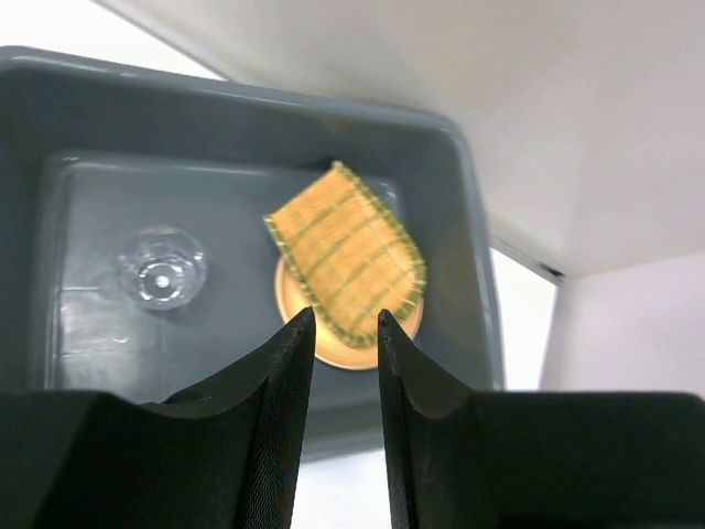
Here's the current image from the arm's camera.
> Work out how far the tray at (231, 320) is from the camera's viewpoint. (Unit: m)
0.520 m
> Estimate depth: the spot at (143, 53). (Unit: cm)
55.0 cm
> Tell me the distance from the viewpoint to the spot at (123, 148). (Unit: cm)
49.8 cm
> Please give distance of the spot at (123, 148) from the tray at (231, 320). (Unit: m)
0.236 m
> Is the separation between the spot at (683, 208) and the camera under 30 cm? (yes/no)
No
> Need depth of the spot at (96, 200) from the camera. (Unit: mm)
488 mm
